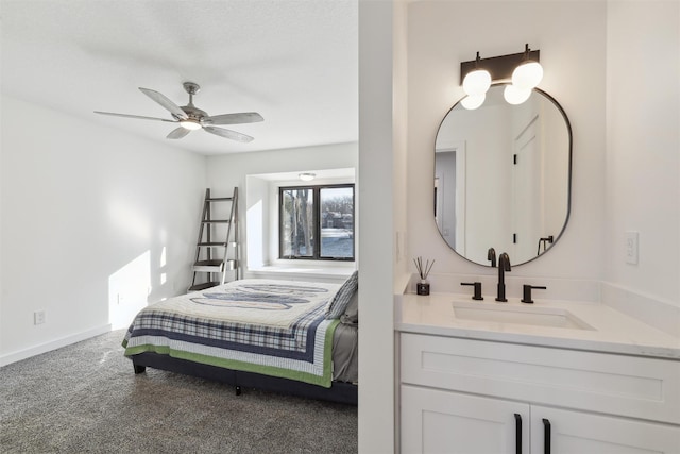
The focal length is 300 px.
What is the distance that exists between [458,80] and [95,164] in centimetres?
382

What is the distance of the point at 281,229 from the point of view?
5246 millimetres

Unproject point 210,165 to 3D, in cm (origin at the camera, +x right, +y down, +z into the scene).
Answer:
(-213, -102, 495)

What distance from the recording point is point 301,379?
6.38 feet

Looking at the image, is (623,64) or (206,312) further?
(206,312)

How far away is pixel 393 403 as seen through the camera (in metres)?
1.10

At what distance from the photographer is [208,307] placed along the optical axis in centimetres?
244

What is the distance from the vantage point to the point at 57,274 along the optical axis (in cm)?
304

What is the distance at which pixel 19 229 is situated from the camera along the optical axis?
276cm

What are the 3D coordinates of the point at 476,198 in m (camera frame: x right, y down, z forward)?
(0.74, -0.16, 1.62)

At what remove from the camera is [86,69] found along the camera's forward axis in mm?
2234

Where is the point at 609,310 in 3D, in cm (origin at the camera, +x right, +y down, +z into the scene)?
(117, 36, 129)

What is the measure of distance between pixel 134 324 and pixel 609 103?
11.1ft

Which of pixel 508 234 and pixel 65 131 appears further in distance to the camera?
pixel 65 131

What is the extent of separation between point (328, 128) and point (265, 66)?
4.66 feet

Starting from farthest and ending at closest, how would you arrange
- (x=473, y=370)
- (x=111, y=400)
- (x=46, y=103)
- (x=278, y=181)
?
(x=278, y=181)
(x=46, y=103)
(x=111, y=400)
(x=473, y=370)

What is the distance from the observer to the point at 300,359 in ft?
6.41

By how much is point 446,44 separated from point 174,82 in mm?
2101

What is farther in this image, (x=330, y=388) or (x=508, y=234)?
(x=330, y=388)

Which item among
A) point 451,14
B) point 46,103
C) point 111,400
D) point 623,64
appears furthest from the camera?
point 46,103

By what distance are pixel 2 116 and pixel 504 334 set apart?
4.10 metres

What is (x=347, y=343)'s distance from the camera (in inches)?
74.7

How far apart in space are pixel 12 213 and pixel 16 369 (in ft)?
4.48
